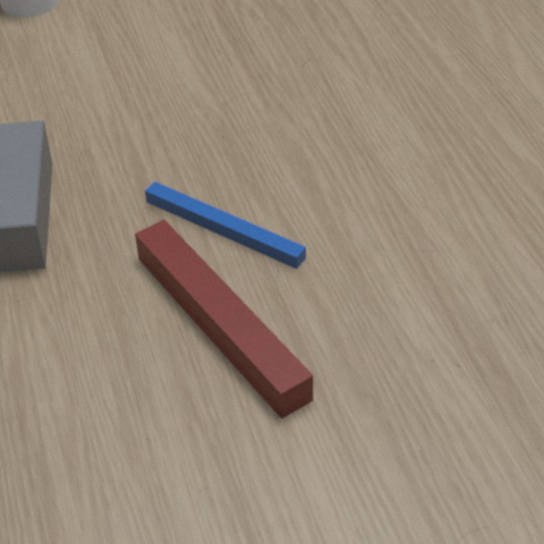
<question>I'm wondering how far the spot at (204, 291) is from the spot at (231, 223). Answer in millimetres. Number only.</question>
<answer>57</answer>
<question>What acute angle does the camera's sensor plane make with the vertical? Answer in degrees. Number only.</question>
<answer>46</answer>
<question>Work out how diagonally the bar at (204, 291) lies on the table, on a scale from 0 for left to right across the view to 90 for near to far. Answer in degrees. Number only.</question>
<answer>55</answer>
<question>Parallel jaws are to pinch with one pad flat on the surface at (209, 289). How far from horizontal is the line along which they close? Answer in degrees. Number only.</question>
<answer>90</answer>
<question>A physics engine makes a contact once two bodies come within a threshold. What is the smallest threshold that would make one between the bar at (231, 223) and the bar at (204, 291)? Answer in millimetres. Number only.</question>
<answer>20</answer>
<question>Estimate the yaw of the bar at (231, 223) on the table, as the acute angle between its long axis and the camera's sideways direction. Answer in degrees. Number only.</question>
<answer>33</answer>
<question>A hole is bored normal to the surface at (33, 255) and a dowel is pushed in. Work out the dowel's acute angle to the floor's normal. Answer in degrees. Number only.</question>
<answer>90</answer>
